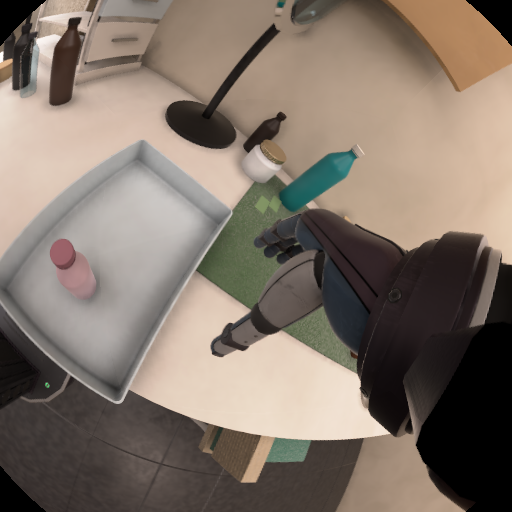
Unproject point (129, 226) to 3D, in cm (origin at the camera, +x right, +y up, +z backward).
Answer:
(-21.3, 5.0, -28.7)

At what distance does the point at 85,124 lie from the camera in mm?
268

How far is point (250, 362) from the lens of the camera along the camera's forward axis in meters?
0.34

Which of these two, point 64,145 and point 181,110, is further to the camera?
point 181,110

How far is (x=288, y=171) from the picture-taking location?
675 millimetres

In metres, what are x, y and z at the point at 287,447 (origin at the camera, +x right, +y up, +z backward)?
(0.124, -0.752, -0.518)

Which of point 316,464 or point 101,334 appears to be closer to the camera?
point 101,334

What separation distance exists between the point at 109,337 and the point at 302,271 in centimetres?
28.4

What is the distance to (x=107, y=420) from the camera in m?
0.54

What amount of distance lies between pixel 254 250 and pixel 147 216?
9.17 inches

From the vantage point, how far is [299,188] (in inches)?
20.39

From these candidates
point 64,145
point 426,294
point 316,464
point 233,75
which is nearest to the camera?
point 426,294

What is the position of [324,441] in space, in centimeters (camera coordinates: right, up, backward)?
(64.5, -174.6, -121.7)

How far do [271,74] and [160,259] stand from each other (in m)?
0.61

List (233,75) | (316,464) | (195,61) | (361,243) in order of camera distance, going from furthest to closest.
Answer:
(316,464) > (195,61) > (233,75) > (361,243)

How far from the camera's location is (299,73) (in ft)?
1.33

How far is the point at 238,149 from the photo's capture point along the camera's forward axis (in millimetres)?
562

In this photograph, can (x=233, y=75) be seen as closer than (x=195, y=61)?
Yes

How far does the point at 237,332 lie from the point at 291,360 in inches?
14.07

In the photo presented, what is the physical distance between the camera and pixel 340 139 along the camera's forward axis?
0.52 m

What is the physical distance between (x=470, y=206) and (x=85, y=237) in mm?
1128

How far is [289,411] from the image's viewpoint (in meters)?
0.34

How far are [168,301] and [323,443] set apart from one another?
81.46 inches
